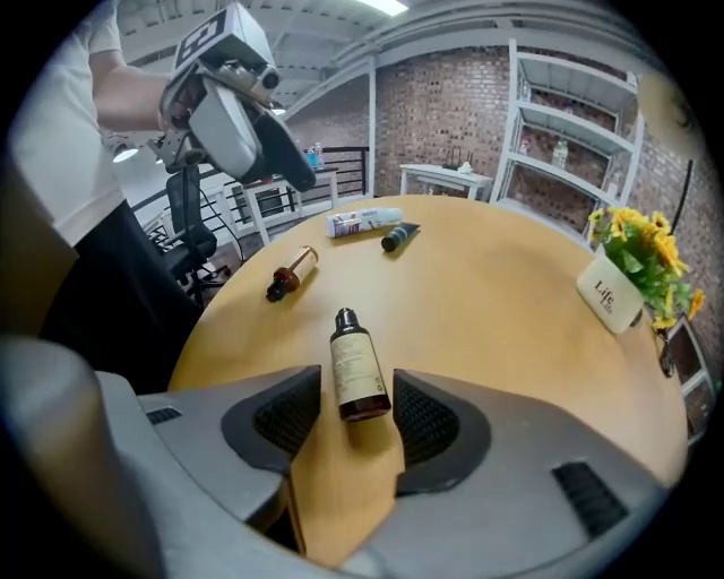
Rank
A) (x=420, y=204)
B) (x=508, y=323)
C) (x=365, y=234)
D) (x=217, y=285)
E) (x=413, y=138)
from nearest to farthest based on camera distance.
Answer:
(x=508, y=323) → (x=365, y=234) → (x=420, y=204) → (x=217, y=285) → (x=413, y=138)

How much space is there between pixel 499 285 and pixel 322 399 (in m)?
0.24

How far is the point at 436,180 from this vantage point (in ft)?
4.62

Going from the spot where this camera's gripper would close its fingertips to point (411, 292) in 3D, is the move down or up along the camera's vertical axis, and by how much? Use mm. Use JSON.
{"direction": "up", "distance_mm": 42}

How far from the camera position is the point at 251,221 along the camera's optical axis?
2209mm

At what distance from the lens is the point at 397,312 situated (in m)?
0.17

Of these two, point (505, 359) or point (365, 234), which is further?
point (365, 234)

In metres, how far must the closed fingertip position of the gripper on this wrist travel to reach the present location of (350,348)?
0.01

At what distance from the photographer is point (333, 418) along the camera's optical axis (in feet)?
0.32

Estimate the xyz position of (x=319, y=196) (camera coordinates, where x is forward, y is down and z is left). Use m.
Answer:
(2.613, -1.434, 0.641)

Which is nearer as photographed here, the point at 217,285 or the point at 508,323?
the point at 508,323

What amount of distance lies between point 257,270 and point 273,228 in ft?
8.01

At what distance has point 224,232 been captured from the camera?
2.04 m

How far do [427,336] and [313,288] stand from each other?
13.1 centimetres

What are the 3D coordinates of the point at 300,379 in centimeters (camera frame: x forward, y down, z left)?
(8.8, 5.6, 3.3)

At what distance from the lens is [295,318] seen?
162mm

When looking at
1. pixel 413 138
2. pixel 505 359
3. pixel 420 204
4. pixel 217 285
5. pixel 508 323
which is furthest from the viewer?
pixel 413 138

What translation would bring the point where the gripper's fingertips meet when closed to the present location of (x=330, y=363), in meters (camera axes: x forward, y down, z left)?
(0.021, 0.012, 0.015)

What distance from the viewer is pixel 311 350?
0.448 ft

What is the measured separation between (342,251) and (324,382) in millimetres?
185

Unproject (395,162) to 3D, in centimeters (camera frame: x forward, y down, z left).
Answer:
(239.3, -195.1, -59.9)

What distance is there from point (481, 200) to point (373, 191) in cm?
203.2

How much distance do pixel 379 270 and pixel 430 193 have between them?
250.9 cm

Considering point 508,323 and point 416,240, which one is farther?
point 416,240

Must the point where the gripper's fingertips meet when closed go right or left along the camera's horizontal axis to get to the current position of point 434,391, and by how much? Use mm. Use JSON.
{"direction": "right", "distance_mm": 46}

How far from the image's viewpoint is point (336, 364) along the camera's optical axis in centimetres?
10.4

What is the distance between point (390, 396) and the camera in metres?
0.11
